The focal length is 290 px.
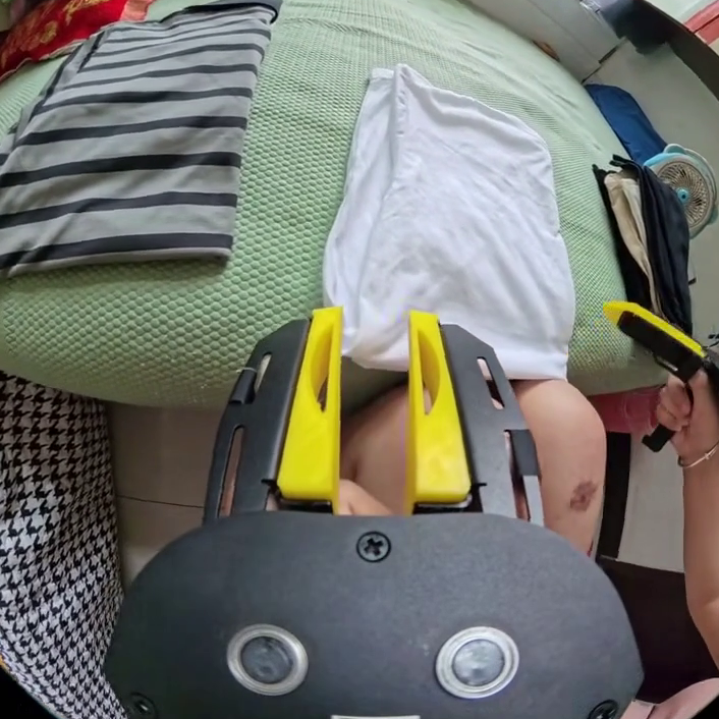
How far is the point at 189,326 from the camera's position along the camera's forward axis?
216 mm

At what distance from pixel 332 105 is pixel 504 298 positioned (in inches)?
12.25

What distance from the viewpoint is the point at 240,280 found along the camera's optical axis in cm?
22.9

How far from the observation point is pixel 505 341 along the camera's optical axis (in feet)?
0.962

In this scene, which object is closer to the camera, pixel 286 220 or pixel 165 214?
pixel 165 214

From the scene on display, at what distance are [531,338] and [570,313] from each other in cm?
10.2

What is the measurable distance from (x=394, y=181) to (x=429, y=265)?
0.103 metres

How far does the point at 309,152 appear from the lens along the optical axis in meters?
0.247

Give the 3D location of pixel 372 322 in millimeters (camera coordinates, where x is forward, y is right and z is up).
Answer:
(250, 11, 33)

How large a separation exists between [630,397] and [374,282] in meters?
1.313

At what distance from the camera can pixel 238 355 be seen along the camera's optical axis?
0.236 metres

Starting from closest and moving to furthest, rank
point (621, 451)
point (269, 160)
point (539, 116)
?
point (269, 160), point (539, 116), point (621, 451)

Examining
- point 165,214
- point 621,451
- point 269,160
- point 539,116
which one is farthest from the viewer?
point 621,451

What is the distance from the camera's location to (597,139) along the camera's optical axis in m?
0.580

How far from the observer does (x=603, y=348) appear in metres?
0.377

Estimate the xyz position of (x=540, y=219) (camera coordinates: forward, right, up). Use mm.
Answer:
(351, 278, 211)

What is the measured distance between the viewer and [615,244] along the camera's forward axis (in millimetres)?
424

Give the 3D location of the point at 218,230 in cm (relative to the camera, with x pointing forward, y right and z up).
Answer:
(20.9, -12.1, 10.5)

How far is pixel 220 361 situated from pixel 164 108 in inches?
10.03

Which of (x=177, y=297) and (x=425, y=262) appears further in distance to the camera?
(x=425, y=262)

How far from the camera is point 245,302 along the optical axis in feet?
0.756

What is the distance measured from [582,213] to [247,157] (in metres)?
0.575
